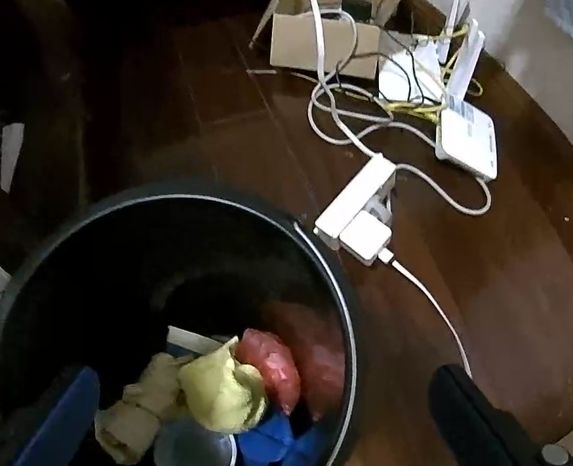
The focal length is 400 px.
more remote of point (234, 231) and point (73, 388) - point (234, 231)
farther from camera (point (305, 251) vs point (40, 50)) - point (40, 50)
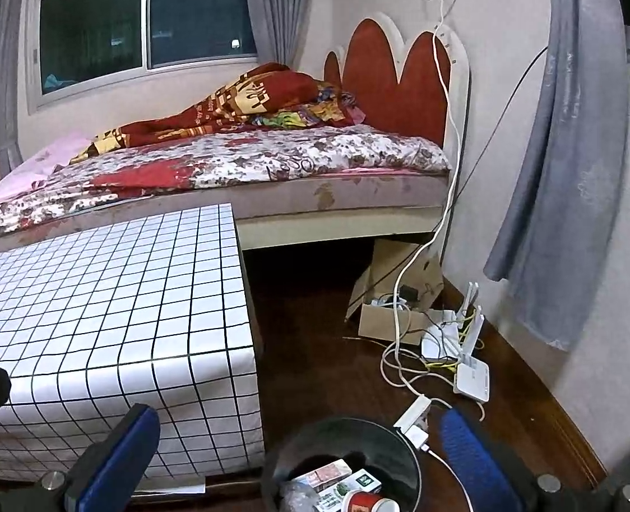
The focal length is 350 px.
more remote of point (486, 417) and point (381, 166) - point (381, 166)
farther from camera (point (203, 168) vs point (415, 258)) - point (415, 258)
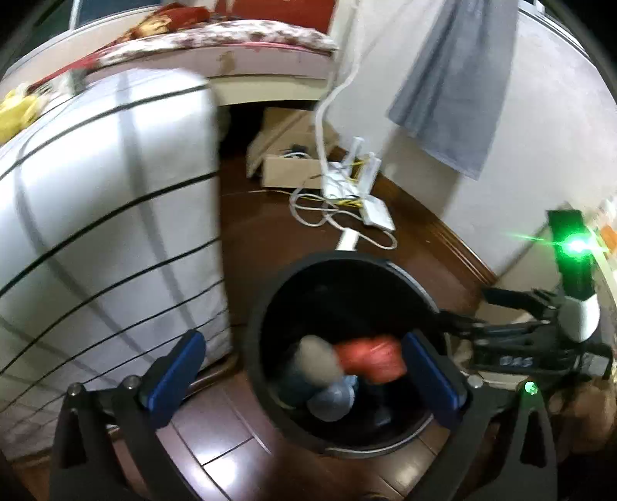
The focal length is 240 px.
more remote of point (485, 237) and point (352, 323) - point (485, 237)
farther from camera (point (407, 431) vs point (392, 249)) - point (392, 249)
